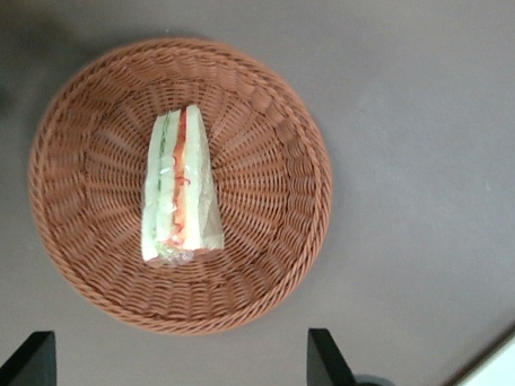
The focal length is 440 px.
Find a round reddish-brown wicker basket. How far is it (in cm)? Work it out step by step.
Location: (270, 161)
Edge pixels: (29, 186), (331, 186)
Size in pixels = 331 - 29 = 302 px
Actual size ≈ 29.0 cm
Depth = focal length × actual size / size in pixels = 440 × 29.0 / 302 = 42.3 cm
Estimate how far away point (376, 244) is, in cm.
47.7
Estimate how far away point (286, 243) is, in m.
0.45
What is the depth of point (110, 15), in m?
0.45
